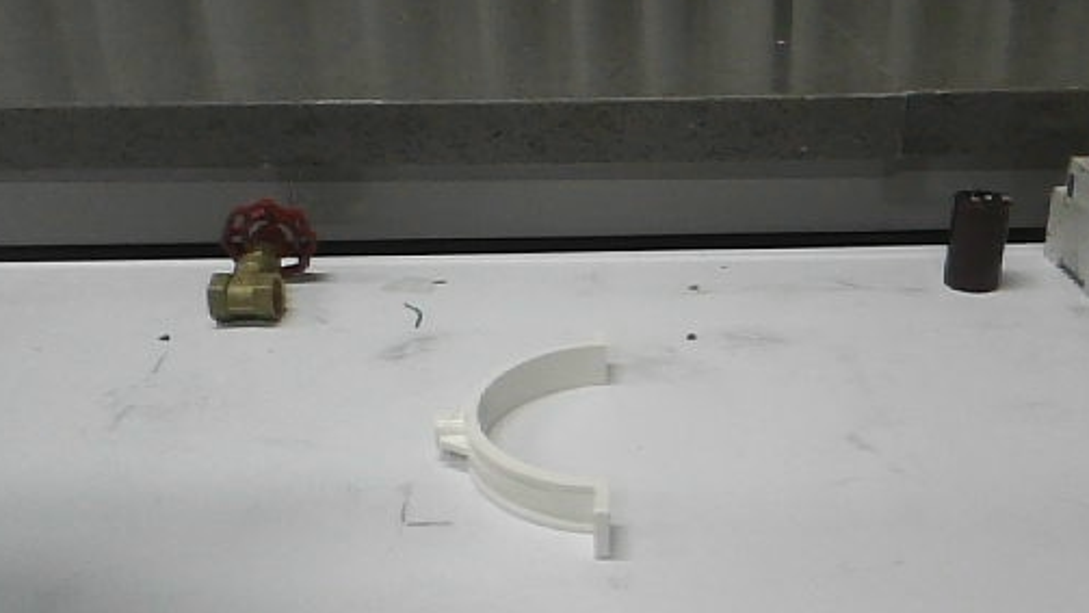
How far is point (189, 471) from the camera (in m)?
0.44
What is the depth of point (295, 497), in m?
0.42
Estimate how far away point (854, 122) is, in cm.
61.8
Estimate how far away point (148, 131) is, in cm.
62.5
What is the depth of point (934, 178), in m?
0.65
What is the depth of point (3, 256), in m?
0.67
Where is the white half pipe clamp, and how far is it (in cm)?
(538, 497), 39.9 cm
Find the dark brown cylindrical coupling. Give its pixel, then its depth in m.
(977, 241), 0.577 m
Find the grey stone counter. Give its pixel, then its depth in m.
(120, 105), 0.628 m
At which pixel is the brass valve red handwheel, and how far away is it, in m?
(260, 235), 0.602 m
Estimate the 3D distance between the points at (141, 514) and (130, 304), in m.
0.23
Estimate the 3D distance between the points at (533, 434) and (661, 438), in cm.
5.6
